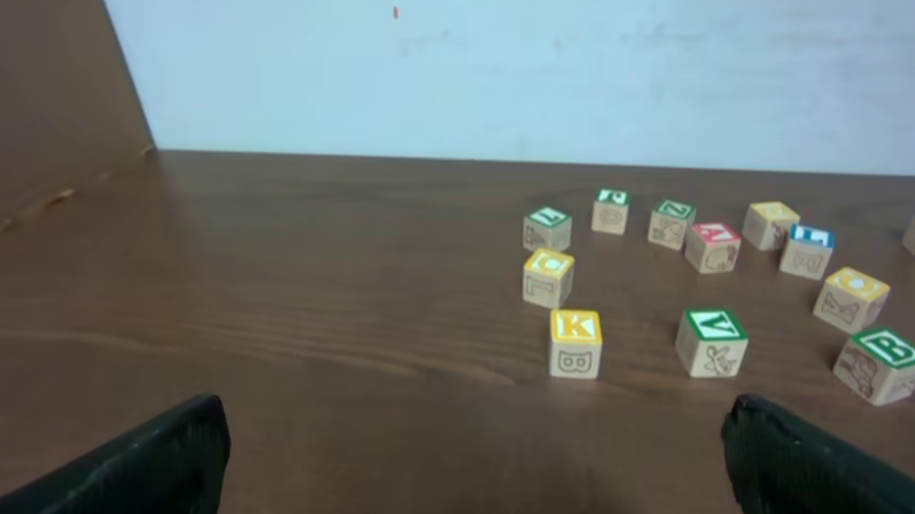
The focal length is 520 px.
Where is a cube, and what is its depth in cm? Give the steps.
Pixel: (882, 365)
Edge pixels: (861, 395), (899, 337)
Size in the image = sqrt((899 - 861)^2 + (395 - 337)^2) = 69 px
Physical size ≈ 4.1 cm
Depth = focal length * physical size / size in the image = 520 * 4.1 / 69 = 30.9 cm
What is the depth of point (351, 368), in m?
0.33
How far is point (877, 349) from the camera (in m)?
0.30
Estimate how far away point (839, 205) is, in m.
0.51
